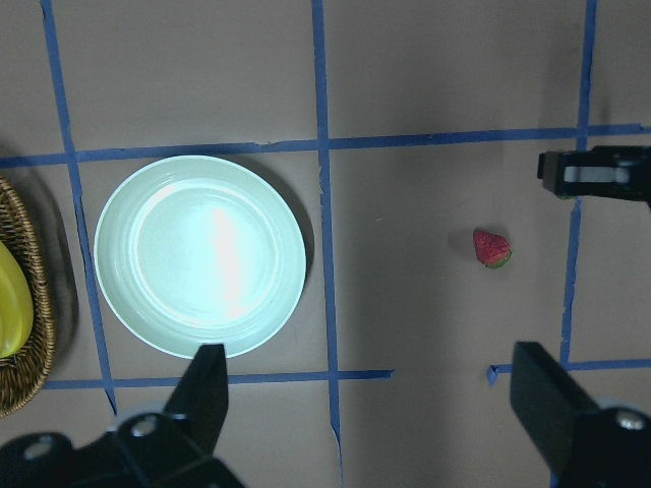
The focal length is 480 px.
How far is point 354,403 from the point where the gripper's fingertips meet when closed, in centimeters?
36.8

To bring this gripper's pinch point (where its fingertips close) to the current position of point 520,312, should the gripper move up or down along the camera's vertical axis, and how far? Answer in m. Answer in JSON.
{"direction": "down", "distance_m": 0.033}

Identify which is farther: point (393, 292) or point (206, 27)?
point (393, 292)

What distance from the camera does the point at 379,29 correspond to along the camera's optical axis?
419 millimetres

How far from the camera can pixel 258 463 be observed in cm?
52.1

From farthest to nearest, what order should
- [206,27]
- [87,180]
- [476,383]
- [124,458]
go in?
[476,383] > [87,180] > [206,27] > [124,458]

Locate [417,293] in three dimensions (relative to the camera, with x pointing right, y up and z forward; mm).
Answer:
(83, -51, 474)

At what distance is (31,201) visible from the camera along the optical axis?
0.457 meters

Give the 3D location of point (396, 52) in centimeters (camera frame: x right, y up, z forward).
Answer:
(5.6, 16.9, 42.3)

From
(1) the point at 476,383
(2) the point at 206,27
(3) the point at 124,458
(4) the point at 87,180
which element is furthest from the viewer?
(1) the point at 476,383

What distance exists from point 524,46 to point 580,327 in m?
0.280

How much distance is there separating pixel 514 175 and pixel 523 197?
0.077 ft

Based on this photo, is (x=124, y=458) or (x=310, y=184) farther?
(x=310, y=184)

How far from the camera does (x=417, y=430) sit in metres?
0.510

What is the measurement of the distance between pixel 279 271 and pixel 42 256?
237 millimetres

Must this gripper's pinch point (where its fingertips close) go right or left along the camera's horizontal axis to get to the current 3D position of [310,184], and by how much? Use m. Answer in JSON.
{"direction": "left", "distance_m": 0.033}

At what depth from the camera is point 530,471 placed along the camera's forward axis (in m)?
0.522

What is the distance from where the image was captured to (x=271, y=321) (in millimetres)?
463

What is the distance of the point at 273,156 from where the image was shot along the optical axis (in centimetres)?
44.4

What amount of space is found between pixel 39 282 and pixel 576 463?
46.8 centimetres

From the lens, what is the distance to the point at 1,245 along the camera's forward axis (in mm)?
438

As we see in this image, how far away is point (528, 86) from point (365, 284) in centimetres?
23.6

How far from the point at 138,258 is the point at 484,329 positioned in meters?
0.350

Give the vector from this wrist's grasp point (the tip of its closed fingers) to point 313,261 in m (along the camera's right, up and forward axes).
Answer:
(-0.031, 0.019, 0.308)

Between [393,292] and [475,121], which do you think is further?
[393,292]

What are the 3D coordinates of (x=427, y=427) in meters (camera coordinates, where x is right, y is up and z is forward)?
(0.101, -0.199, 0.509)

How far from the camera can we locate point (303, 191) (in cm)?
45.2
